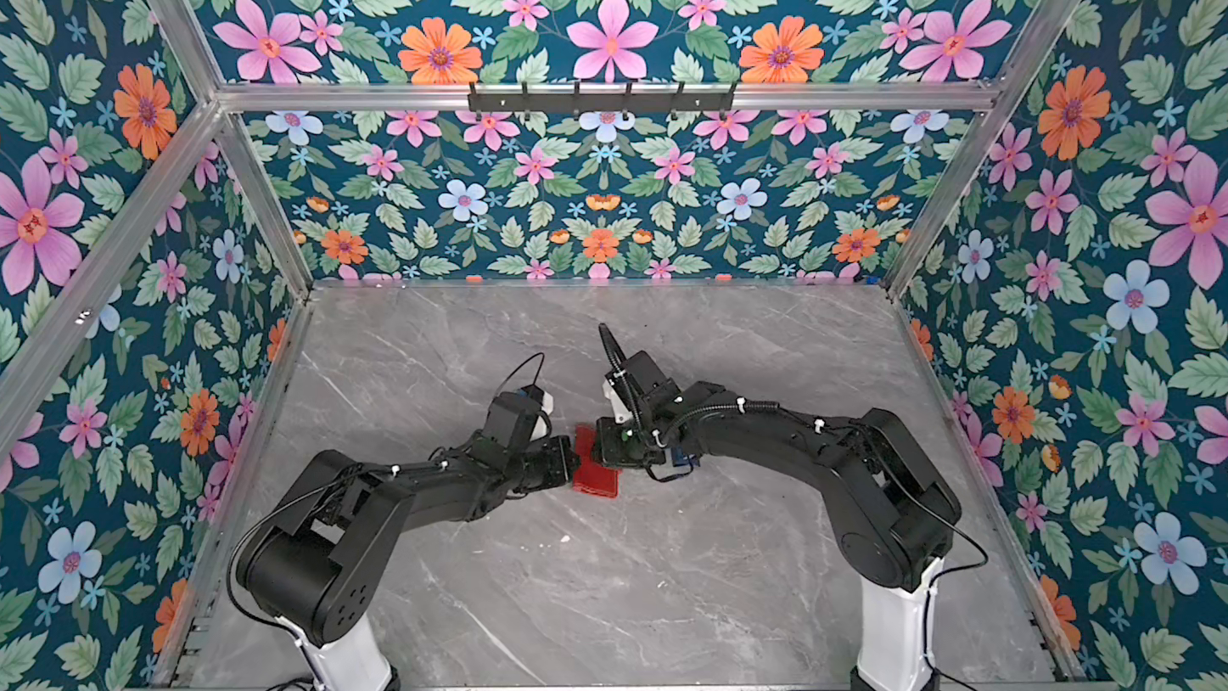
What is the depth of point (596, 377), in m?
1.098
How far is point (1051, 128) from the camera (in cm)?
87.1
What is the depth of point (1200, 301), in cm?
67.7
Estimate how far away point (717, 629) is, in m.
0.835
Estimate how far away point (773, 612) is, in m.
0.847
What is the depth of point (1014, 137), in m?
0.945
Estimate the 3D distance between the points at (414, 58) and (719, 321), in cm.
68.6
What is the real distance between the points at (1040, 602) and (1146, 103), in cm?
67.8
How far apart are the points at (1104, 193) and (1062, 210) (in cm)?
7.0
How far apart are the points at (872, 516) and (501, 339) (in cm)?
75.9
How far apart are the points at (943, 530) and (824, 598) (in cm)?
38.0
